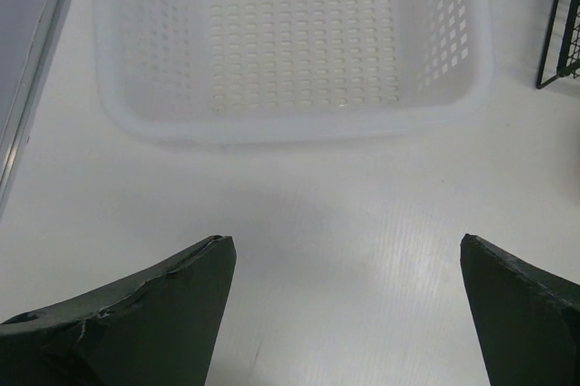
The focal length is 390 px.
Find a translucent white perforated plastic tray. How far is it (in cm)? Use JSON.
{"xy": [249, 57], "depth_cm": 37.0}
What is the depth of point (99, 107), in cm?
37.2
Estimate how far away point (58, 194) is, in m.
0.366
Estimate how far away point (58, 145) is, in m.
0.369
